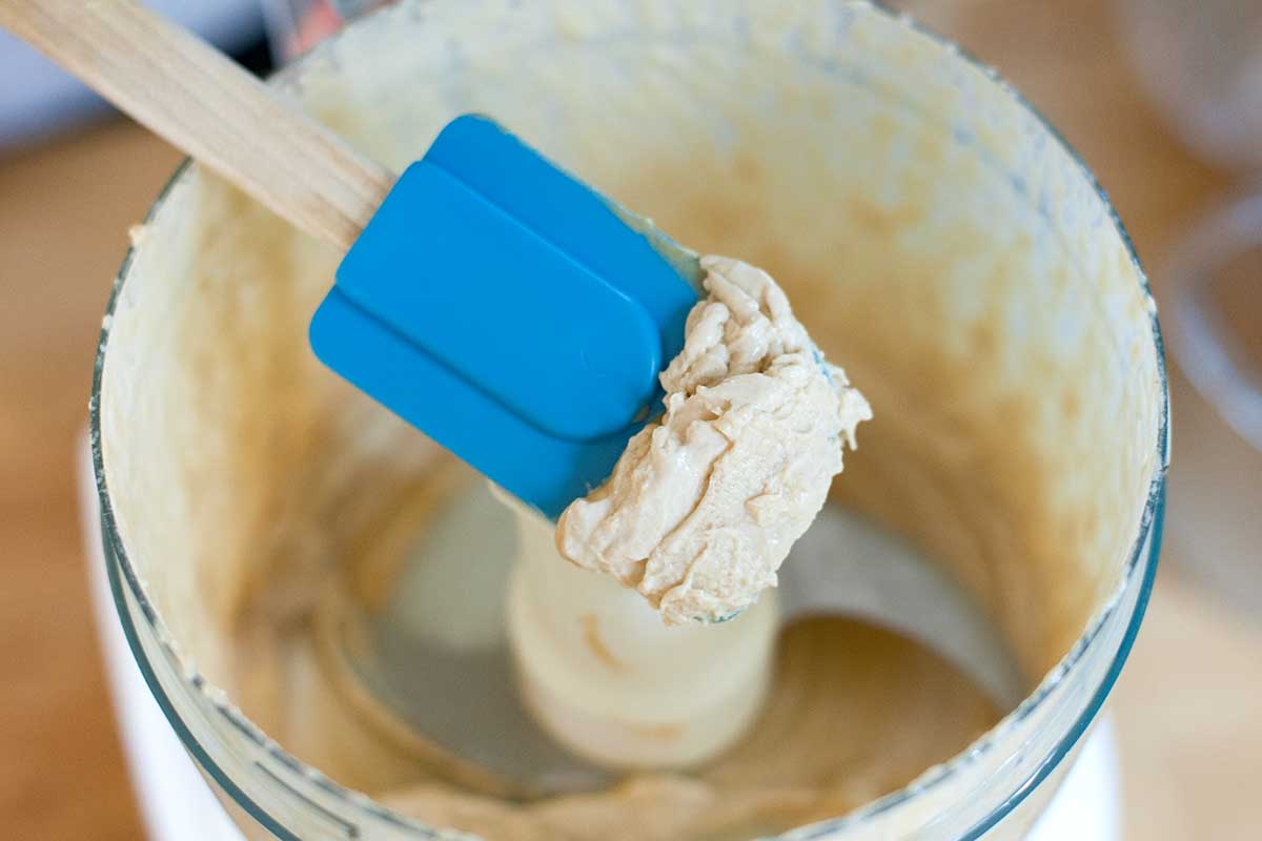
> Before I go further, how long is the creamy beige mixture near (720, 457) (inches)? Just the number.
2.3
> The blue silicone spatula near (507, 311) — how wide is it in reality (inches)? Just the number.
2.2
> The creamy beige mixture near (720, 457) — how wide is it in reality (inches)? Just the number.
1.3
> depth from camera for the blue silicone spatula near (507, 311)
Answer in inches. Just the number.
14.9
